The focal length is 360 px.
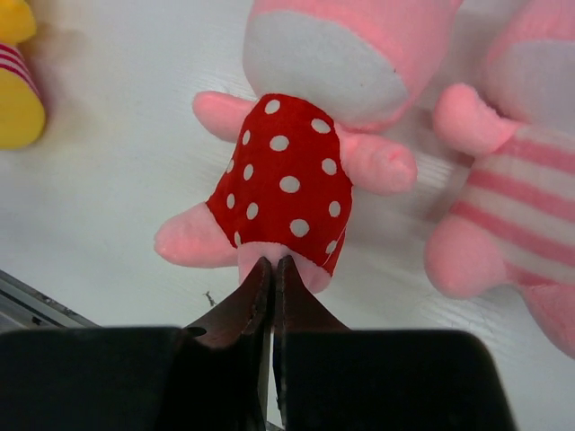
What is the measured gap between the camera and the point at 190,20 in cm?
26.2

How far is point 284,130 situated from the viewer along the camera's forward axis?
6.22 inches

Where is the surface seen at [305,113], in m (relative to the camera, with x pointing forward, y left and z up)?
(0.160, -0.007, 0.047)

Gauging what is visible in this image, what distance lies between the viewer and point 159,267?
0.938 ft

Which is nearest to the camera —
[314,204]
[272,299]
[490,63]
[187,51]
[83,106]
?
[272,299]

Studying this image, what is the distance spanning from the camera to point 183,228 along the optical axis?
0.179 metres

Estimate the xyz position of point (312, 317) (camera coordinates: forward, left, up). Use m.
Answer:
(0.083, -0.005, -0.023)

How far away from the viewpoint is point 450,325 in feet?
0.757

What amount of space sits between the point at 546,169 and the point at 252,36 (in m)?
0.143

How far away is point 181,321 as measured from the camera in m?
0.285

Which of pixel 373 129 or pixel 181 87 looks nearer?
pixel 373 129

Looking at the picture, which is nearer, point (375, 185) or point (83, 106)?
point (375, 185)

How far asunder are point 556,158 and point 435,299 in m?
0.114

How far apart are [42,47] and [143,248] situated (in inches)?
7.65

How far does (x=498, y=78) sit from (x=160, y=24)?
0.777ft

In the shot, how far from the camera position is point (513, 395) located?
223 millimetres

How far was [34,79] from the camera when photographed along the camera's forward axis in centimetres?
30.6
